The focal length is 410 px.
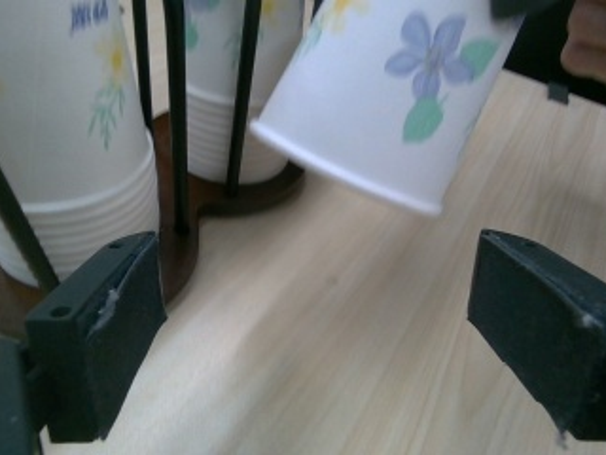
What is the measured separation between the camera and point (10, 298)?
15.9cm

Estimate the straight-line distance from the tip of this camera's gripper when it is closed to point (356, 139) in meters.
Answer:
0.034

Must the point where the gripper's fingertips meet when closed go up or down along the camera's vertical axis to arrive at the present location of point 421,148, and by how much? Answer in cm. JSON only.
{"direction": "up", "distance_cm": 3.0}

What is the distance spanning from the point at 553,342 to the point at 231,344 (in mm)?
136

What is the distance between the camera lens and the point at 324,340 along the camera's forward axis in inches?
7.43

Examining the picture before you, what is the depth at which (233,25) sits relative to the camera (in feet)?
0.578

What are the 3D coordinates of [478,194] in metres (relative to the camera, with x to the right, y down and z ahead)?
(0.122, -0.023, 0.295)

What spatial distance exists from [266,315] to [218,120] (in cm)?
9.8

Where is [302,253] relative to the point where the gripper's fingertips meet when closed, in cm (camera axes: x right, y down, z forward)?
(-0.3, 0.6, 10.9)

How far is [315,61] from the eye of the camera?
11.8 cm

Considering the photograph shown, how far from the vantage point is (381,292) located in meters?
0.214

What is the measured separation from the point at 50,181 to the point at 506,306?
0.136 meters

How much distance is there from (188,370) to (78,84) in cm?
11.4

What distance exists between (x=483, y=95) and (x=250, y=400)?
0.447 feet

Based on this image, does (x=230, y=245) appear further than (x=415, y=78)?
Yes

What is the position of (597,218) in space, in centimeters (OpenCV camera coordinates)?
(20.7, -0.6, 30.1)

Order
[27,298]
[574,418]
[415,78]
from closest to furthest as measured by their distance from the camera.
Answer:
[574,418]
[415,78]
[27,298]

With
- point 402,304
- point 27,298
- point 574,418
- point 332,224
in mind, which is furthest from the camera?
point 332,224

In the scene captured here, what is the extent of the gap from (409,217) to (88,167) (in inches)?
7.45

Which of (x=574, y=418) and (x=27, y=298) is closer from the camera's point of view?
(x=574, y=418)

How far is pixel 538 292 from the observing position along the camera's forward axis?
0.069m

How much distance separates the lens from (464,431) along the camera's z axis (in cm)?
17.2

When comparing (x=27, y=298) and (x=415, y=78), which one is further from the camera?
(x=27, y=298)

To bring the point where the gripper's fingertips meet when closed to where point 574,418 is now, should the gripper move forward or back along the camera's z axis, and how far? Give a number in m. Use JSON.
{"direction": "back", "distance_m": 0.050}

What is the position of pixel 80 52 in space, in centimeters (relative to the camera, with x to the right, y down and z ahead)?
(-6.5, -5.1, 11.6)

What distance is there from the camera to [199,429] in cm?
15.1

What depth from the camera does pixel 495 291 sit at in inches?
3.18
